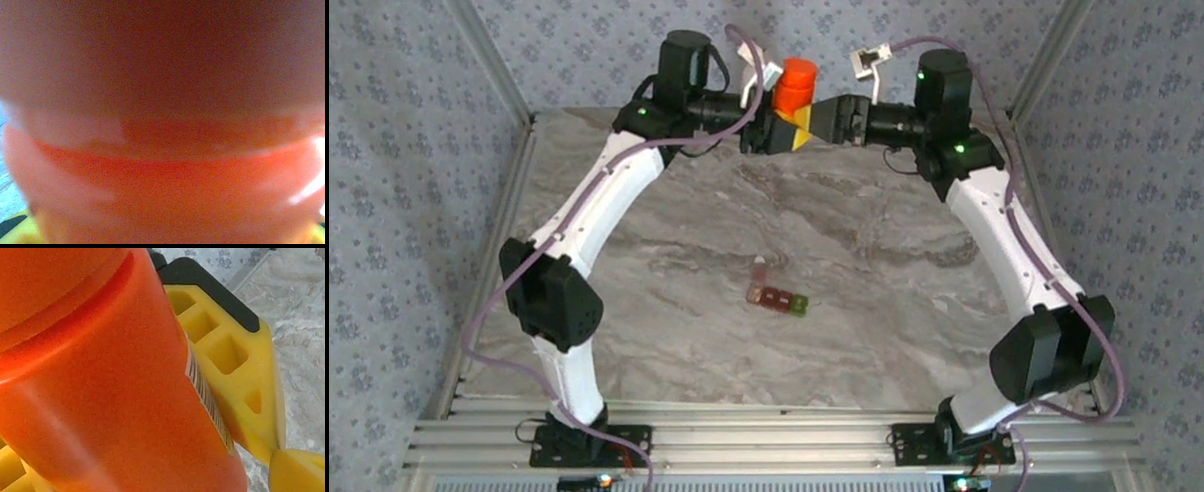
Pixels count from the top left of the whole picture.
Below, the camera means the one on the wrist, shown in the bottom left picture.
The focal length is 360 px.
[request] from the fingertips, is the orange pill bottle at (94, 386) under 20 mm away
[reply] No.
